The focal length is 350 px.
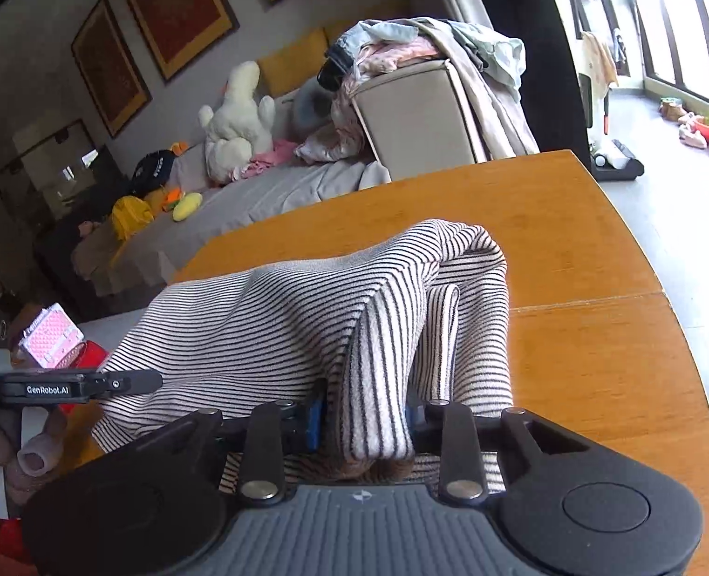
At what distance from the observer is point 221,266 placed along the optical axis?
449 millimetres

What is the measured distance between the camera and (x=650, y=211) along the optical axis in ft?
3.083

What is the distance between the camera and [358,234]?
0.350 meters

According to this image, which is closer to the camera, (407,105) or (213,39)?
(407,105)

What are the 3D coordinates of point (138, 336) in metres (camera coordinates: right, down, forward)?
(-0.161, 0.034, 0.221)

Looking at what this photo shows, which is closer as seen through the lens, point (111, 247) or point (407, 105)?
point (407, 105)

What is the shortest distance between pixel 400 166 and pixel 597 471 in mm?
798

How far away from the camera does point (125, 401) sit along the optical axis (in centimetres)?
17.7

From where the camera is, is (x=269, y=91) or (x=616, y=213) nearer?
(x=616, y=213)

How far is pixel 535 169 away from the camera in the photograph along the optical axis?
32.3 cm

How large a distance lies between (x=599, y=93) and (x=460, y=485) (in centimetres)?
164.0

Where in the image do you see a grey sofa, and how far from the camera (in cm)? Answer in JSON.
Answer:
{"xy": [274, 195], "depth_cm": 99.7}

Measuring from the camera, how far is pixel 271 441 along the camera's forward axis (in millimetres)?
71

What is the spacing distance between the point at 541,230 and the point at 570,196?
64 mm

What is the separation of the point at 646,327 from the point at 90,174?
3.209 metres

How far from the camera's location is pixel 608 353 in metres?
0.140

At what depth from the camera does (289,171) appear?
111.2cm

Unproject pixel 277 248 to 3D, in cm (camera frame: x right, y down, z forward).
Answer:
(-9.2, -4.7, 40.9)
